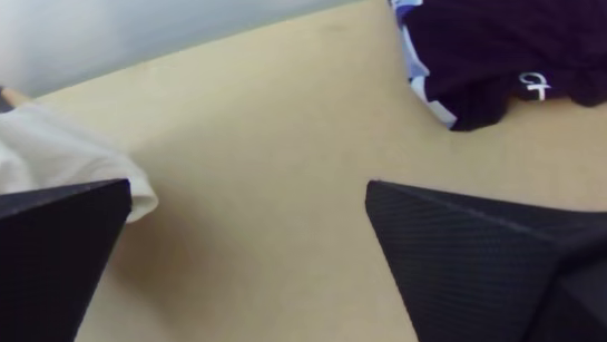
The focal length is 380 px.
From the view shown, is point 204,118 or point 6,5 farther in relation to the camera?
point 6,5

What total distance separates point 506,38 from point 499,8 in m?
0.029

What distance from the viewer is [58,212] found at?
0.220 feet

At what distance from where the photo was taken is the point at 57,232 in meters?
0.067

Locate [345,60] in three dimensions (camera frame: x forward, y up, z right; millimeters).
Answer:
(414, 121, 49)

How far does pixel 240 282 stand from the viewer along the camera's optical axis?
0.340 m

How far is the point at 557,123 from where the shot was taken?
302 millimetres

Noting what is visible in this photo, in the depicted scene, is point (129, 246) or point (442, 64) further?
point (129, 246)

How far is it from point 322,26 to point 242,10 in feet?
0.714

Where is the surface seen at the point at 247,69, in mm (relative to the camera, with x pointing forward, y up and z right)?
(457, 125, -68)

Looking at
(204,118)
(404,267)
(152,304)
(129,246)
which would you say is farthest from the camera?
(204,118)

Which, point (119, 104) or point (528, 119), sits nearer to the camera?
point (528, 119)

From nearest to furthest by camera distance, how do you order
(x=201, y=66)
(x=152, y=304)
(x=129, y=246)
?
(x=152, y=304) < (x=129, y=246) < (x=201, y=66)

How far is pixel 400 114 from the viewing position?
36.4cm

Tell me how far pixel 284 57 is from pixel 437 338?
40.9cm

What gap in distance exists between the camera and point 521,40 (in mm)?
290

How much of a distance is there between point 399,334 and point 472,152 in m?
0.168

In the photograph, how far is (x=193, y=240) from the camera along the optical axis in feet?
1.225

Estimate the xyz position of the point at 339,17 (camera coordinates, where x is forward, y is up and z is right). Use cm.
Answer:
(44.6, 18.8, 4.8)

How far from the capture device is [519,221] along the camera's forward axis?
0.191 feet

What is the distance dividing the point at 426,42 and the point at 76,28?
0.650 m

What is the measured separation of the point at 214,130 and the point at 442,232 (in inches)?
14.93

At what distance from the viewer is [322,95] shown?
0.404 metres
